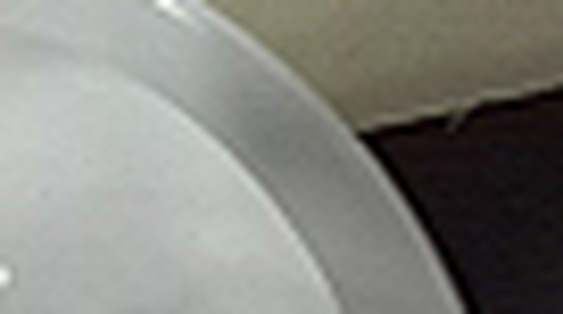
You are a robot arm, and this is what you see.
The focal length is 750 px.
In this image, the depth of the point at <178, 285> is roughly 20.3 cm.
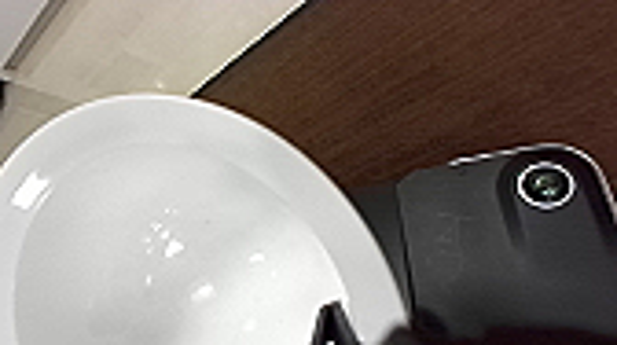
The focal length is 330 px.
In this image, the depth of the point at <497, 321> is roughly 38.0 cm.
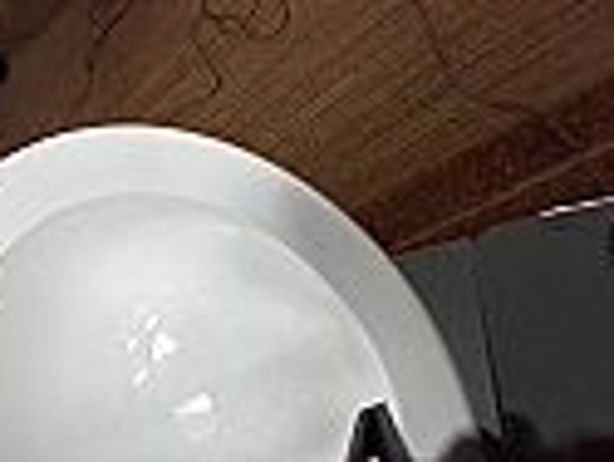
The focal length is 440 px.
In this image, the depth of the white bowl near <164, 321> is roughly 17.5 cm.
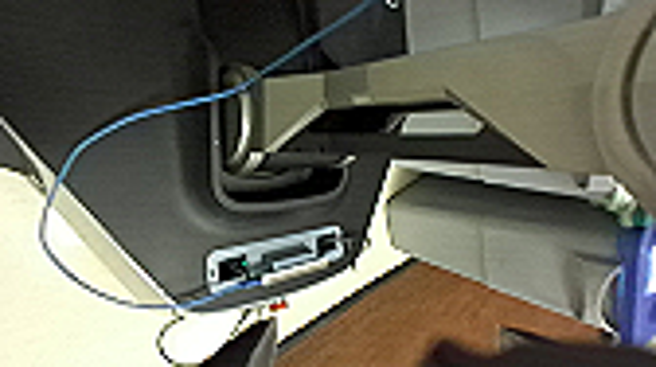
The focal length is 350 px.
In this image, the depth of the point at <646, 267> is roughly 74.9 cm.
